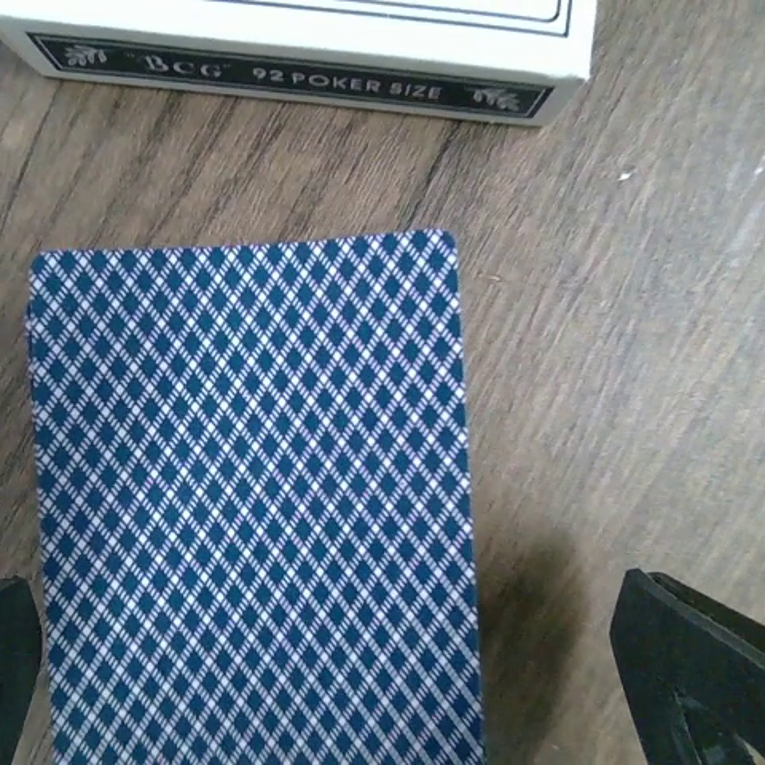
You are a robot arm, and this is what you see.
Query: Distance from the end of the fingers to the blue-patterned playing card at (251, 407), please. (Unit: centimeters)
Result: About 3.4 cm straight-line.
